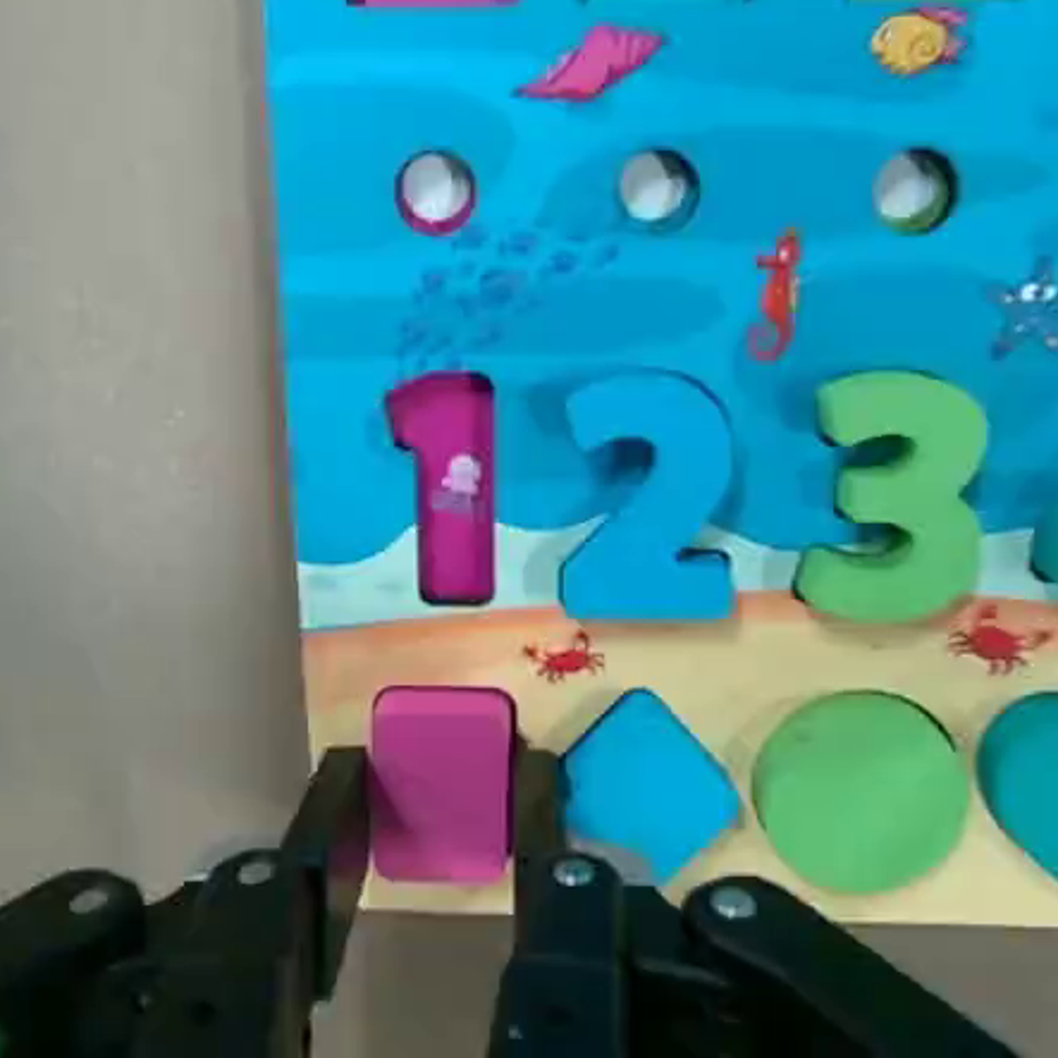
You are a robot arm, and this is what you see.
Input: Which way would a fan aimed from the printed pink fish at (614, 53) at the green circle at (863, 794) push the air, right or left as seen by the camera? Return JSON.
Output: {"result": "right"}
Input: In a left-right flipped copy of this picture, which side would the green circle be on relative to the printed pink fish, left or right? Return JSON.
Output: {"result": "left"}
